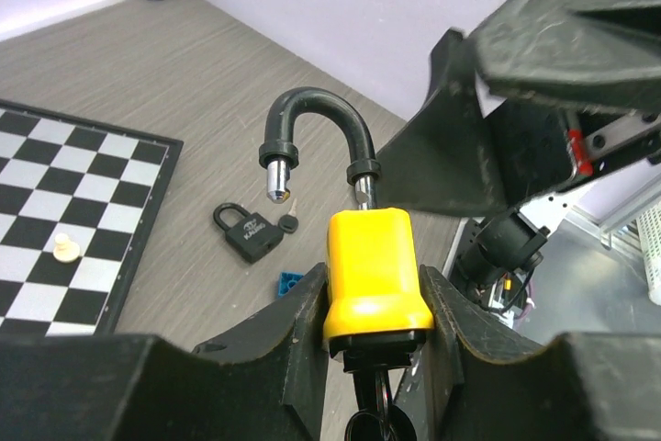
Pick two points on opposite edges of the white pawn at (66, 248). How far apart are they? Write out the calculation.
Actual size ≈ 3.1 cm
Edges: (66, 233), (66, 263)
Apparent size = 263 - 233 = 30 px
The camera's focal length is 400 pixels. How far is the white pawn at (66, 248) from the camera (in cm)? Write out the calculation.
Distance = focal length · actual size / apparent size = 400 · 3.1 / 30 = 41.3 cm
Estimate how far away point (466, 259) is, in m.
0.58
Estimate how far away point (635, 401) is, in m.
0.03
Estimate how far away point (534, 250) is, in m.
0.49
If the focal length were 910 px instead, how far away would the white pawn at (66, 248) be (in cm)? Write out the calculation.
Distance = focal length · actual size / apparent size = 910 · 3.1 / 30 = 94.0 cm
